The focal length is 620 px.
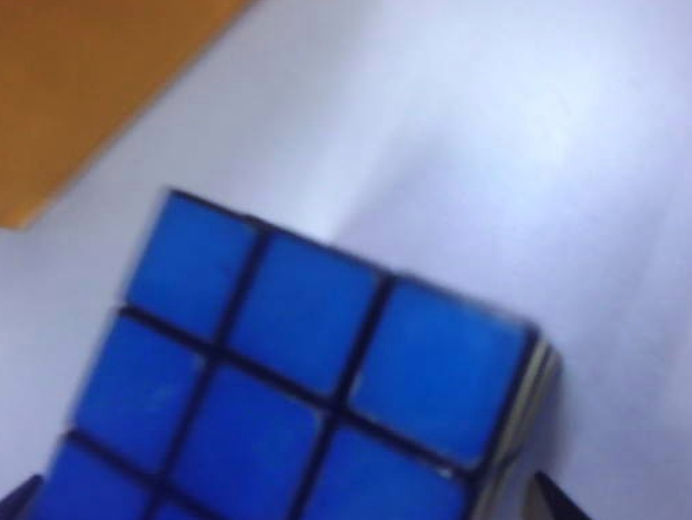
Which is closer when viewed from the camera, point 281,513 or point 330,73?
point 281,513

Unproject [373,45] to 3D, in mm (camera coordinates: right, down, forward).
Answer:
(7, -53, 150)

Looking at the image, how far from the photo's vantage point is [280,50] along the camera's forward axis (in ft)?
0.52

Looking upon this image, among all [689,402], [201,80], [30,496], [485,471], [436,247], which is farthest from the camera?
[201,80]

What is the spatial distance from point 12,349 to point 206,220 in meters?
0.11

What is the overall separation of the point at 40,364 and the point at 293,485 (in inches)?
4.61

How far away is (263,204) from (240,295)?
0.07 metres

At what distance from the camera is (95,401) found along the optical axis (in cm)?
8.9

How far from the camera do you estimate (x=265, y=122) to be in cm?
15.7

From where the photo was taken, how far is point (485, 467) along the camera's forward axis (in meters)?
0.07

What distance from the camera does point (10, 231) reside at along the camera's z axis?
0.588 feet

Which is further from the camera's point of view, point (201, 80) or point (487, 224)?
point (201, 80)

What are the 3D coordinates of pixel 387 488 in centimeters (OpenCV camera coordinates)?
(0.5, 2.7, 7.4)

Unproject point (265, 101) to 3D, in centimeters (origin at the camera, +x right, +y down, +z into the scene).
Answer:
(-2.1, -4.1, 15.8)

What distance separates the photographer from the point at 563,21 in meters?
0.14

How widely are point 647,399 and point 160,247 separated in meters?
0.09

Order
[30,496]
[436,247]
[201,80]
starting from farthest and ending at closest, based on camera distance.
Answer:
1. [201,80]
2. [436,247]
3. [30,496]

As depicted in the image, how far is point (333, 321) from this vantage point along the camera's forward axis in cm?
8.0

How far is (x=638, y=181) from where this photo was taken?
0.410 ft

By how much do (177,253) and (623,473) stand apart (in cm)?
9.1

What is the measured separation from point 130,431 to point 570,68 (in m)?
0.11

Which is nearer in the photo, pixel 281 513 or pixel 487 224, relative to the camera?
pixel 281 513

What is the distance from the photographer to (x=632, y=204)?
0.409 feet
